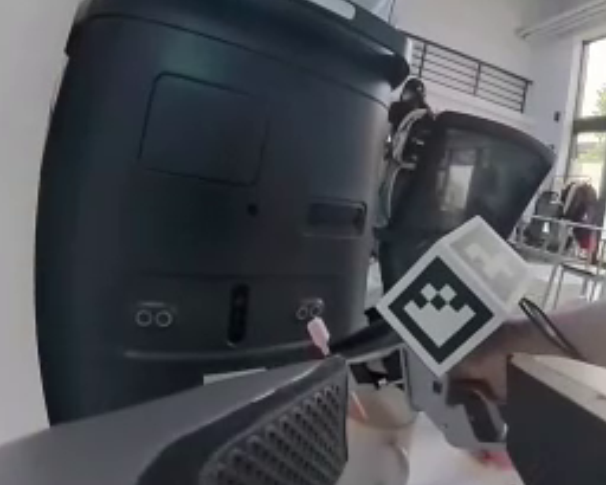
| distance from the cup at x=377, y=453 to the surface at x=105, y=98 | 48cm |
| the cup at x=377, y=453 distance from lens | 30cm |
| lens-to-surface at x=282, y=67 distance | 48cm |
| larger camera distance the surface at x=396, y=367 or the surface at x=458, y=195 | the surface at x=458, y=195 |
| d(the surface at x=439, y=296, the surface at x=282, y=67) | 41cm |
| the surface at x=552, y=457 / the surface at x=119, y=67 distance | 53cm |
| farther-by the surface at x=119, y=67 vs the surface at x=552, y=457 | 35cm |
